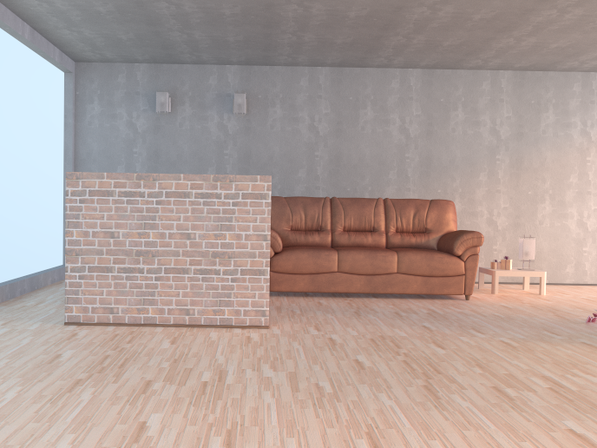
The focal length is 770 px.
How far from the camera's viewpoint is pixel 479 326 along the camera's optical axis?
5.70 metres

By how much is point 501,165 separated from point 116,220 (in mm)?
5304

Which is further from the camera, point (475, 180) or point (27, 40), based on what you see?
point (475, 180)

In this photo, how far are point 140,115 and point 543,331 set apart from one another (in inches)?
207

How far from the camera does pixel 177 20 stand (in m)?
6.78

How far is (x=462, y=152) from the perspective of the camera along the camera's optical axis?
9057 mm

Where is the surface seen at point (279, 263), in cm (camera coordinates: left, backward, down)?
(18, -720, 37)

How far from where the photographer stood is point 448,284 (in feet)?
24.0

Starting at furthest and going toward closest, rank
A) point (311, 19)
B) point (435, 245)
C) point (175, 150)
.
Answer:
point (175, 150) > point (435, 245) > point (311, 19)

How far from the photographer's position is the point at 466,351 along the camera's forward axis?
4656 millimetres

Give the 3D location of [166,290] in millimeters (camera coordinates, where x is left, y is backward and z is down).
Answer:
(915, -5269, 459)

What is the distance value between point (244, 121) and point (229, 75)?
553mm

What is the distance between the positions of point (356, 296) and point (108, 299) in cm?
288

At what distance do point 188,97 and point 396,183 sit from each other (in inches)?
103

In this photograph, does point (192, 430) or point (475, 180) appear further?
point (475, 180)

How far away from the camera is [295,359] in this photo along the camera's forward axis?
4.24 m

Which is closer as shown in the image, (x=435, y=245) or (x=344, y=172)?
(x=435, y=245)

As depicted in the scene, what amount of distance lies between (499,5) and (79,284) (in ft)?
12.8

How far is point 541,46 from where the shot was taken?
7.74 meters

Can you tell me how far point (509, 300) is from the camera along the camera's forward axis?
24.2ft

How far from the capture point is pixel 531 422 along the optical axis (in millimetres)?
3106

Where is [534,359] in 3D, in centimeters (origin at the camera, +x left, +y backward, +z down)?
(-134, -444, 78)

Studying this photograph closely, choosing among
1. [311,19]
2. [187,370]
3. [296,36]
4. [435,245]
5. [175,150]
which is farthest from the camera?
[175,150]
